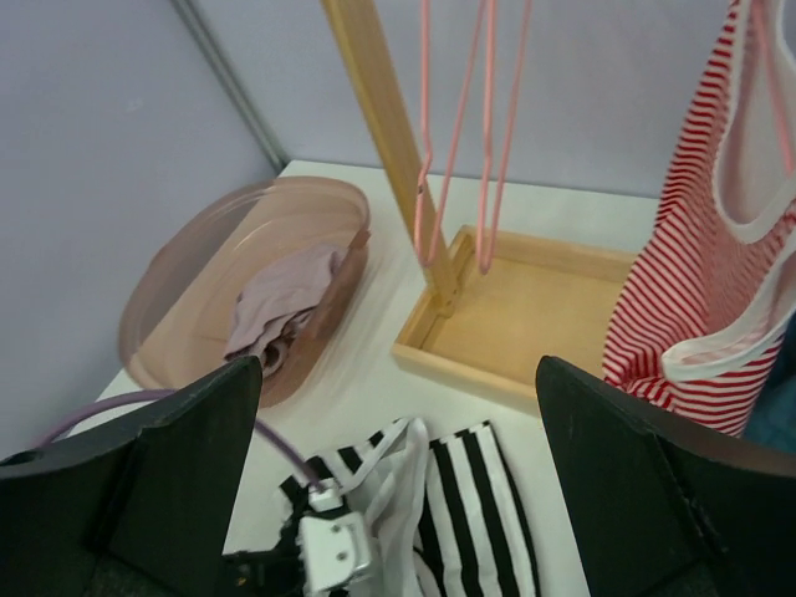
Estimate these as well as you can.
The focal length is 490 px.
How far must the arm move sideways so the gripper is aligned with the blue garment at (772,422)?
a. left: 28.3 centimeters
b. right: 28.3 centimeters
b.
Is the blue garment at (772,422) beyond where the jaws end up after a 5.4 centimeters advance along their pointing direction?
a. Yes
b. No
a.
